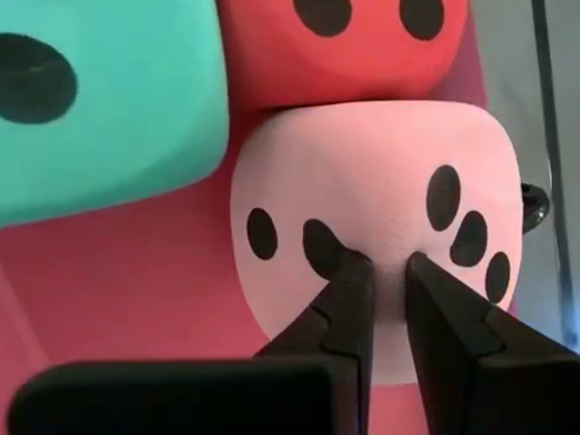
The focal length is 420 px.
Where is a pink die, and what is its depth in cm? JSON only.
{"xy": [374, 216], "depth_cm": 10.0}
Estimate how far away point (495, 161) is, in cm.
12.3
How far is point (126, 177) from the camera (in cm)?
9.0
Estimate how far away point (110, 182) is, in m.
0.089
